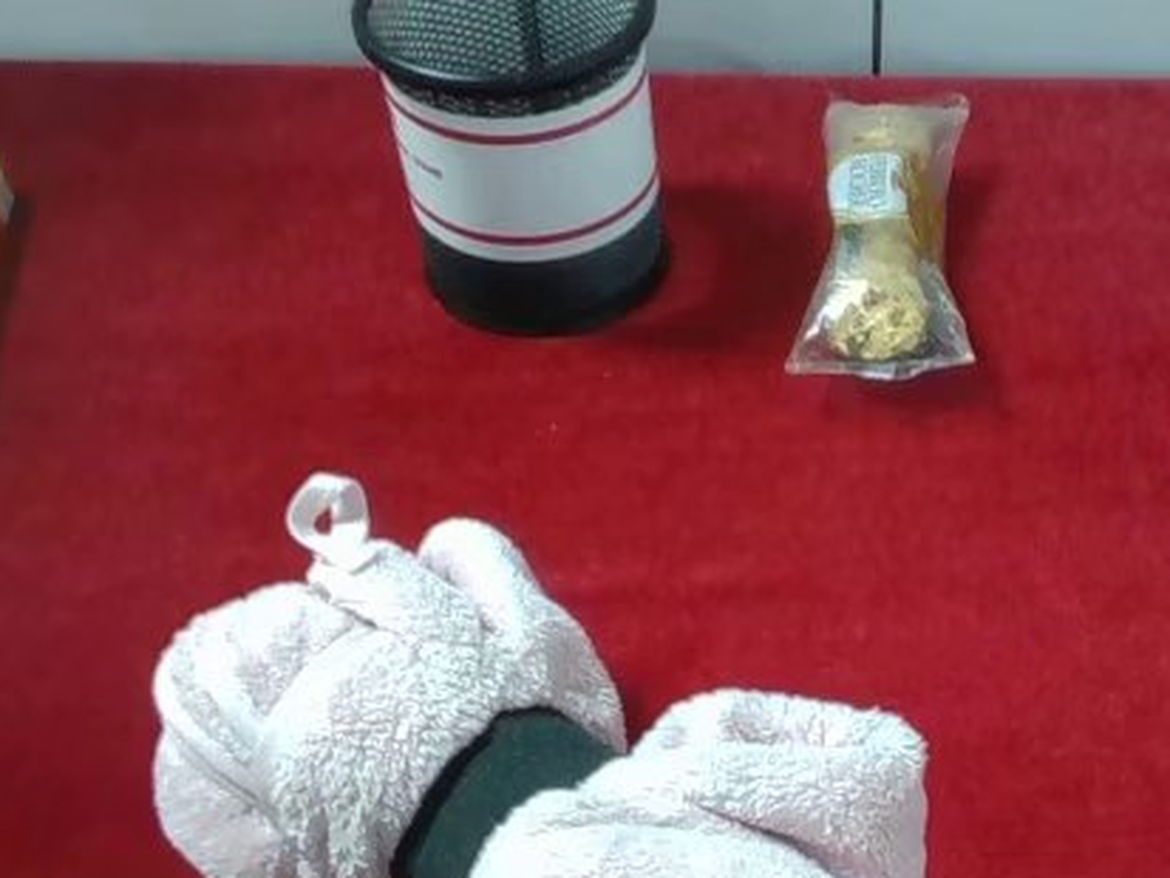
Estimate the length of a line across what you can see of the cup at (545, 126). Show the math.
Actual size ≈ 7.8 cm
Endpoints: (396, 132), (654, 123)
Size in pixels = sqrt((654 - 396)^2 + (132 - 123)^2) = 258 px
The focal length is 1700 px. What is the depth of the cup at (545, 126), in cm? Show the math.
Distance = focal length * actual size / size in pixels = 1700 * 7.8 / 258 = 51.4 cm
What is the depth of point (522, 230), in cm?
52.8
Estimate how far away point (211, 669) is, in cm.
37.0
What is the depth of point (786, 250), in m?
0.586
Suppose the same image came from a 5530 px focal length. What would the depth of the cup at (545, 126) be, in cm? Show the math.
Distance = focal length * actual size / size in pixels = 5530 * 7.8 / 258 = 167.2 cm
